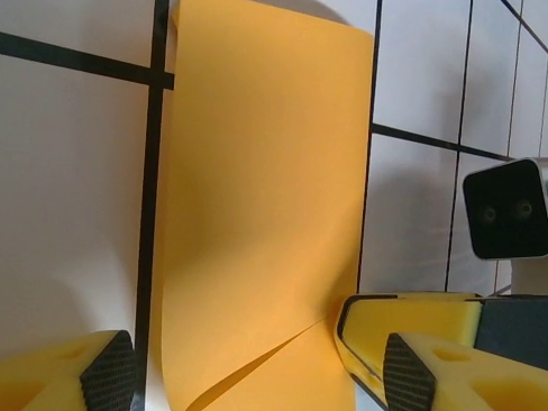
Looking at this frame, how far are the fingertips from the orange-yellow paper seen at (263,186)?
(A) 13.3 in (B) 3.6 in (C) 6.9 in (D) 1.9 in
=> (D)
